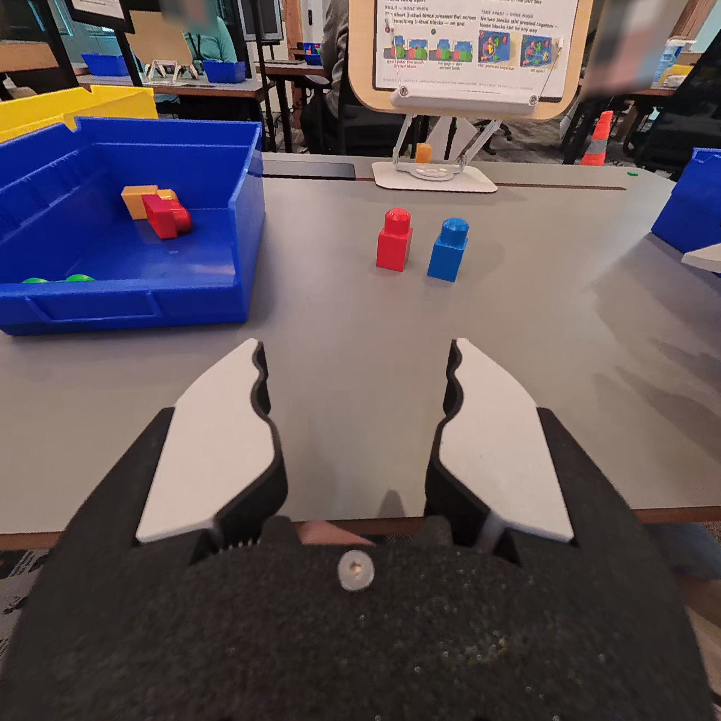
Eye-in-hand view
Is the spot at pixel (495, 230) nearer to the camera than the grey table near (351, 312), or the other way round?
Closer: the grey table near (351, 312)
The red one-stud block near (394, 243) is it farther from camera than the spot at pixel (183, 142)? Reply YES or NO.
NO
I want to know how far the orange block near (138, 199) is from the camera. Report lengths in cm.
That's 38.2 cm.
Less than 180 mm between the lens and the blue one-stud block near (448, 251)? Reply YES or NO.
NO
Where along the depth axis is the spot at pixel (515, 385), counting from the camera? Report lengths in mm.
The depth is 96 mm.
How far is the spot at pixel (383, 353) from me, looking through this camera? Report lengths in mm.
Looks like 253 mm.
